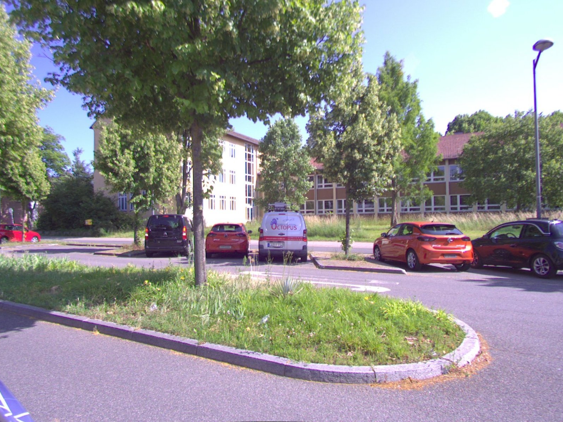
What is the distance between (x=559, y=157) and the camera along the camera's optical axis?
2452 cm

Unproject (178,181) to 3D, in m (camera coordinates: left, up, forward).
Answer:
(5.33, 1.48, 18.11)

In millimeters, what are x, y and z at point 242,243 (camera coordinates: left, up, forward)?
(1506, -1232, 13556)

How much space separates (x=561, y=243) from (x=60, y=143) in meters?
62.1

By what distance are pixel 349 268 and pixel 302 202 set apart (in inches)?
1195

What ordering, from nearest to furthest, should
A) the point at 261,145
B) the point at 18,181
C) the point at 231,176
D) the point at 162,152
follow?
1. the point at 162,152
2. the point at 18,181
3. the point at 261,145
4. the point at 231,176

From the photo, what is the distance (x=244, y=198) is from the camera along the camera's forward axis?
50.6 metres

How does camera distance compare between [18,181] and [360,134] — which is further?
[18,181]

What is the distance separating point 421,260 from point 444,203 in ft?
145

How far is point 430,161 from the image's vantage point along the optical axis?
26932mm

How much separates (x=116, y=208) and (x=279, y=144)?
692 inches

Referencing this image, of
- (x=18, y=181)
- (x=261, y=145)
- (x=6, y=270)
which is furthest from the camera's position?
(x=261, y=145)

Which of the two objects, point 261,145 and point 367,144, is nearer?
point 367,144

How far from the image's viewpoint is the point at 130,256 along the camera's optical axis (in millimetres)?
14492

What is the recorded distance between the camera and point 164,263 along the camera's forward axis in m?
12.1

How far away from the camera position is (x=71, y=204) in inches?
1337

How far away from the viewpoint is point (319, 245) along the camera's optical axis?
1877 centimetres

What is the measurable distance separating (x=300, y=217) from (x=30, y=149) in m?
9.20

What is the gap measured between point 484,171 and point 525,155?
2835 mm

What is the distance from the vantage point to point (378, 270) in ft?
31.5

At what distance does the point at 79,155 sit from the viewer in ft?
157

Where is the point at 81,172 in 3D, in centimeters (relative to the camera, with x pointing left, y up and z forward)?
(2750, 512, 4744)

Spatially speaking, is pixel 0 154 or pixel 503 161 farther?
pixel 503 161
